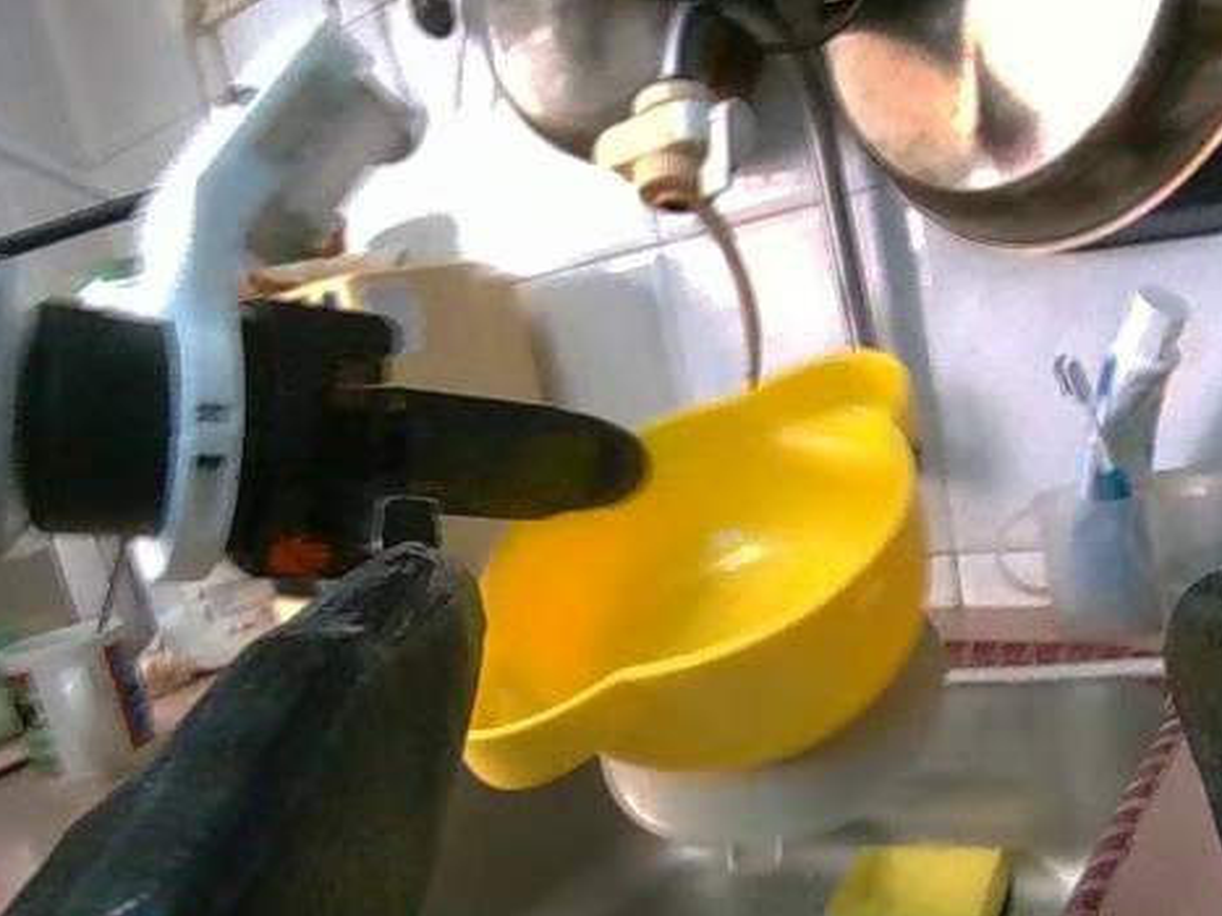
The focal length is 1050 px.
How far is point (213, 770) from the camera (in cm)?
6.2
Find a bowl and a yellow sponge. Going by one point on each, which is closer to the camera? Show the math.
Bowl: pixel (807, 535), depth ≈ 27.1 cm
Yellow sponge: pixel (906, 896), depth ≈ 58.9 cm
Compare the depths: 27.1 < 58.9
Closer: bowl
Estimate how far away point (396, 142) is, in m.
0.21
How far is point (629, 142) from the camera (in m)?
0.49
